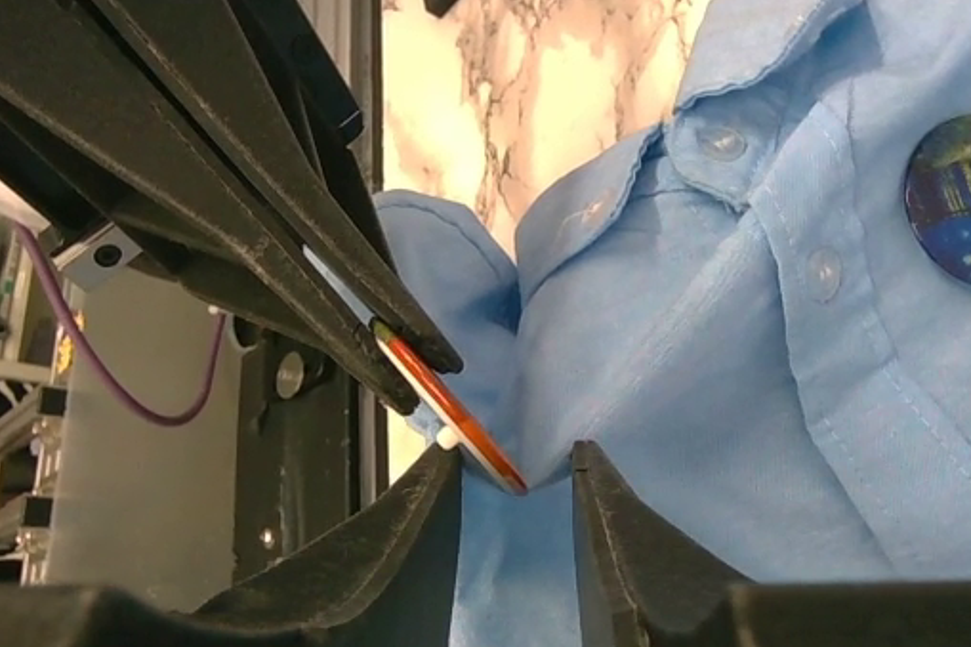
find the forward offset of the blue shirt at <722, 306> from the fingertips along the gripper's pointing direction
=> ~5.9 cm
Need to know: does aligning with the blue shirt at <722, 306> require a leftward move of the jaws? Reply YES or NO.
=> NO
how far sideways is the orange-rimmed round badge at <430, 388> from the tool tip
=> left 1.4 cm
